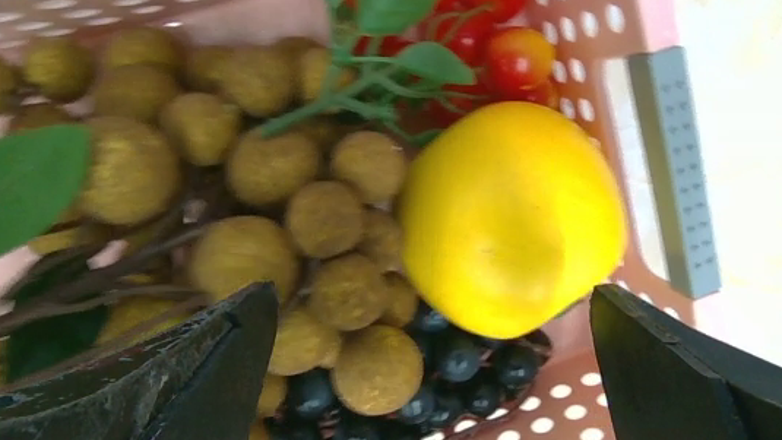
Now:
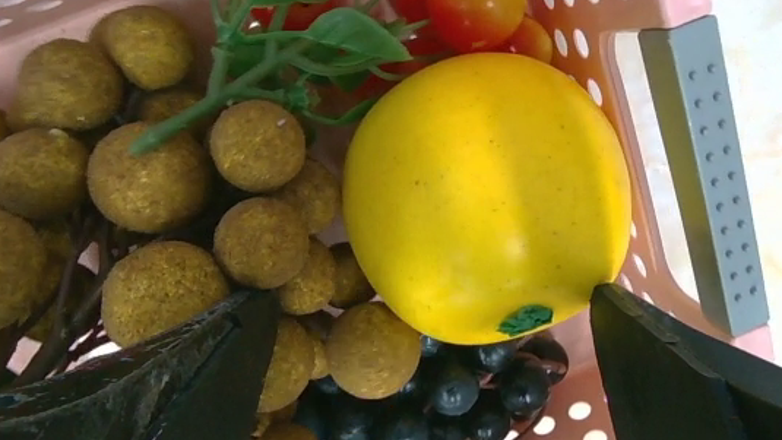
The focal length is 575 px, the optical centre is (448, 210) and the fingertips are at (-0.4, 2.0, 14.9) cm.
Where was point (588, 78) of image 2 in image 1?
[583, 99]
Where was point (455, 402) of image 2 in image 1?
[461, 369]
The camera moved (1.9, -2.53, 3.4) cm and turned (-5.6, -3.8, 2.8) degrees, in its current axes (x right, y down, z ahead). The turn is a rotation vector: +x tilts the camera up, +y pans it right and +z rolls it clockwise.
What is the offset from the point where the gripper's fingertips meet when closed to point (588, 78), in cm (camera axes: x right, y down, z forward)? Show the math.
Match in image 1: (583, 99)
Lens distortion: small
Without the rotation = (583, 99) rotated by (5.6, 3.8, -2.8) degrees = (621, 29)
Parallax in y = 29 − 78 = -49 px
Pixels from centre = 29 − 210 = -181 px
Depth = (focal length × move down − pixels from centre × move ahead) / parallax = (575 × (-2.53) − (-181) × 3.4) / (-49) = (-1454.75 − (-615.4)) / (-49) = -839.35 / (-49) = 17.1 cm
Right of the camera = (x − centre x) × depth / focal length = (588 − 448) × 17.1 / 575 = 4.2 cm
Down from the camera = (y − centre y) × depth / focal length = (78 − 210) × 17.1 / 575 = -3.9 cm
Offset = (right, down, depth) − fingertips = (4.2, -3.9, 17.1) − (-0.4, 2.0, 14.9) = (4.6, -5.9, 2.2) cm
Between the fingers? no
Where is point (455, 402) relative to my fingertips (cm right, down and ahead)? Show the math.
Match in image 1: (461, 369)
Lens distortion: small
Without the rotation = (461, 369) rotated by (5.6, 3.8, -2.8) degrees = (505, 309)
Parallax in y = 309 − 402 = -93 px
Pixels from centre = 309 − 210 = 99 px
Depth = (focal length × move down − pixels from centre × move ahead) / parallax = (575 × (-2.53) − 99 × 3.4) / (-93) = (-1454.75 − 336.6) / (-93) = -1791.35 / (-93) = 19.3 cm
Right of the camera = (x − centre x) × depth / focal length = (455 − 448) × 19.3 / 575 = 0.2 cm
Down from the camera = (y − centre y) × depth / focal length = (402 − 210) × 19.3 / 575 = 6.4 cm
Offset = (right, down, depth) − fingertips = (0.2, 6.4, 19.3) − (-0.4, 2.0, 14.9) = (0.6, 4.4, 4.4) cm
Between the fingers? no
